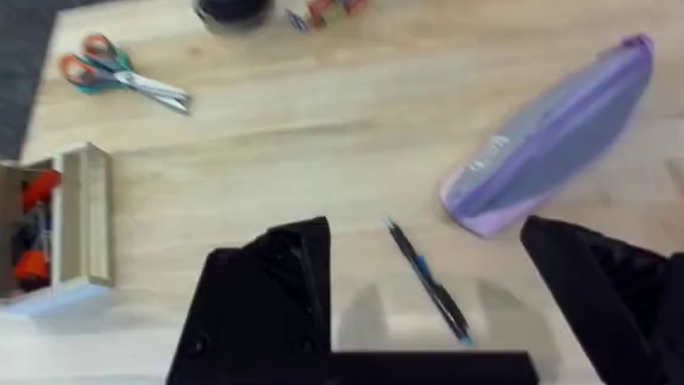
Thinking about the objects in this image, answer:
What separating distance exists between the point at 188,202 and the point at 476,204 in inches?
12.99

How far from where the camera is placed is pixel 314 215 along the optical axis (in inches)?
19.20

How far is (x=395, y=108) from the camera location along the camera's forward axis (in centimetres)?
52.0

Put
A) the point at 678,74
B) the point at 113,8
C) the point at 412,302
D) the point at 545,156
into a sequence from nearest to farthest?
the point at 545,156, the point at 412,302, the point at 678,74, the point at 113,8

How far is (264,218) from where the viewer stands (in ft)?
1.628

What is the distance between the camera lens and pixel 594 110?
37.9 centimetres

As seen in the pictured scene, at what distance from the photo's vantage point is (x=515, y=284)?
1.399 feet

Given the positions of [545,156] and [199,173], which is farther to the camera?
[199,173]

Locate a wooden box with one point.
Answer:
(49, 222)

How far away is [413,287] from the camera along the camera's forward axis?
0.442 m

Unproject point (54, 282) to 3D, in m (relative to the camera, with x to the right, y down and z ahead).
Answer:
(-0.314, 0.098, 0.465)

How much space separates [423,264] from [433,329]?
0.063 metres

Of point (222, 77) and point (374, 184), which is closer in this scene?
point (374, 184)

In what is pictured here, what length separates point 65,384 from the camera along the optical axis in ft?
1.534

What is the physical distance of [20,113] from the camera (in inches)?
72.81

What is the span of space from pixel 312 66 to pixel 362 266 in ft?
0.884

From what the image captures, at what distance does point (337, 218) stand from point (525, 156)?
203 millimetres

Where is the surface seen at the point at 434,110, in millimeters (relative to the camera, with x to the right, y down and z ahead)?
(106, -94, 509)
